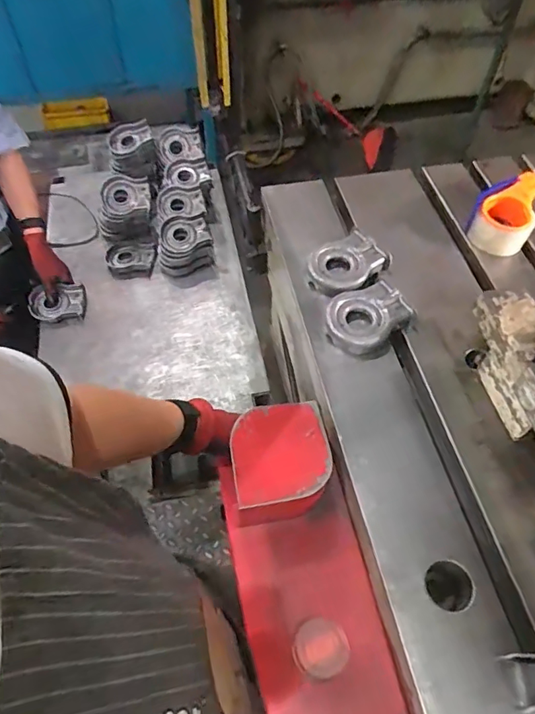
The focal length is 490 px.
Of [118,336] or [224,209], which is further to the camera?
[224,209]

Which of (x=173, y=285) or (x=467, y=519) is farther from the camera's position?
(x=173, y=285)

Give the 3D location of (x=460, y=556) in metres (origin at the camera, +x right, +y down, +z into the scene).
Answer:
(0.221, 0.228, 0.560)

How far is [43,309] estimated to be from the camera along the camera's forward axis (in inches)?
46.43

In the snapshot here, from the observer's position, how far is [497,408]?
2.134 feet

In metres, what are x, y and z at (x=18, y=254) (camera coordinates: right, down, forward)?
(-0.571, -0.236, 1.125)

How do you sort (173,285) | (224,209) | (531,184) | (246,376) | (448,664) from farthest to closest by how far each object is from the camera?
(224,209) > (173,285) > (246,376) > (531,184) > (448,664)

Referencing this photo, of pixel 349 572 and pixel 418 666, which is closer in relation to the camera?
pixel 418 666

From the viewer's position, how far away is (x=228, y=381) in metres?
1.09

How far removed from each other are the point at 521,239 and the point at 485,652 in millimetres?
621

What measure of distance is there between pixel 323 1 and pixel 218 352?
2.11m

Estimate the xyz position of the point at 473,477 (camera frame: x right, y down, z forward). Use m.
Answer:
(0.251, 0.146, 0.595)

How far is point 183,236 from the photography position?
1.26 meters

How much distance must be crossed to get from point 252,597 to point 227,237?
1032mm

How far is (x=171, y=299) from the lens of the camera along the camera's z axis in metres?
1.24

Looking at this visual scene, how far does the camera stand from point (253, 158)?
8.860 feet

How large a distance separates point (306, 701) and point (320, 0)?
9.055 ft

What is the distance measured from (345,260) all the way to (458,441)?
13.35 inches

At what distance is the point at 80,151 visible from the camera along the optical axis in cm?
241.0

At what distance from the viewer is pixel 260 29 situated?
93.80 inches

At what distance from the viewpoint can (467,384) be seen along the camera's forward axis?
67.1cm

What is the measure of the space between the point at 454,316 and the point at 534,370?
16.4cm

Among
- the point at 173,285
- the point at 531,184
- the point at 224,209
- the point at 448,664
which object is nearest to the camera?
the point at 448,664
